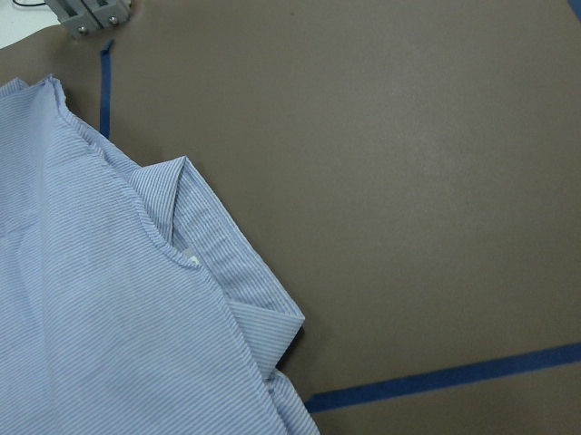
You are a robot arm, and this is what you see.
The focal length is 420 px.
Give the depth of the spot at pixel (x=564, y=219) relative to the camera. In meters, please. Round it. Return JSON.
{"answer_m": 0.26}
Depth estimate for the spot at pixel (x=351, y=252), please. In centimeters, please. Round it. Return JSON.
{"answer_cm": 28}
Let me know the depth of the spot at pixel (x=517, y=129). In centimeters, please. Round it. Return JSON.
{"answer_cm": 29}
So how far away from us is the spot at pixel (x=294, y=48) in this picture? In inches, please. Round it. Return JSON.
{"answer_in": 14}
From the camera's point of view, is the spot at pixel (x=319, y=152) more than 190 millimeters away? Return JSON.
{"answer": true}
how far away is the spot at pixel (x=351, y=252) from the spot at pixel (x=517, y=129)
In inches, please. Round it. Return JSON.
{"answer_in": 6}
